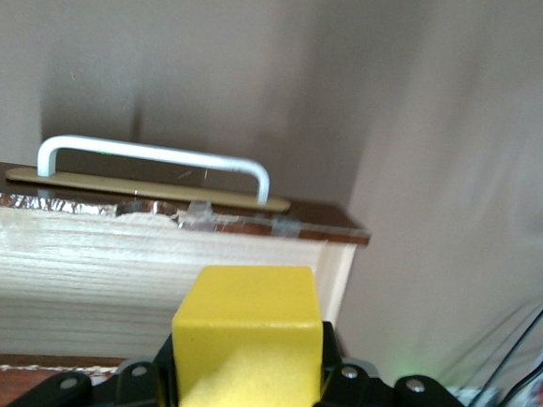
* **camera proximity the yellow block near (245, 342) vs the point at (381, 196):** The yellow block near (245, 342).
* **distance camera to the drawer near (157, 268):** 34 centimetres.
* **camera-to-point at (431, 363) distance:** 60 centimetres.
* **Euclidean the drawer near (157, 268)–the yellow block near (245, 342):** 24 centimetres.
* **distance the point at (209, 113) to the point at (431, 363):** 54 centimetres.
